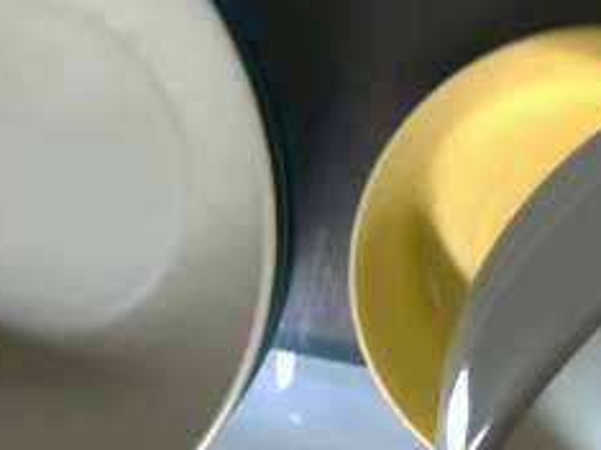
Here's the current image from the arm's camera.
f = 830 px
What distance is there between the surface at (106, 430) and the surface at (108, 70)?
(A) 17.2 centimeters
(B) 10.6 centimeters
B
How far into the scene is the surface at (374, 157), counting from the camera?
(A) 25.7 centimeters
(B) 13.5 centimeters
A
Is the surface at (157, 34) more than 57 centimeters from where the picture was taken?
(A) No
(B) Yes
A
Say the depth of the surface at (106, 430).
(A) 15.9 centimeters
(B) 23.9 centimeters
B
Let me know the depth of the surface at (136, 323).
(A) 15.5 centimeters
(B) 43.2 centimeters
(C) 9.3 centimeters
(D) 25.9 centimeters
D
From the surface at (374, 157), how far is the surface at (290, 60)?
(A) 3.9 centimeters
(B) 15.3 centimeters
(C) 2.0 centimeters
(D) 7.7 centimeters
A
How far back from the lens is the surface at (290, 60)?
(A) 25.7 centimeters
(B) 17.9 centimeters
A
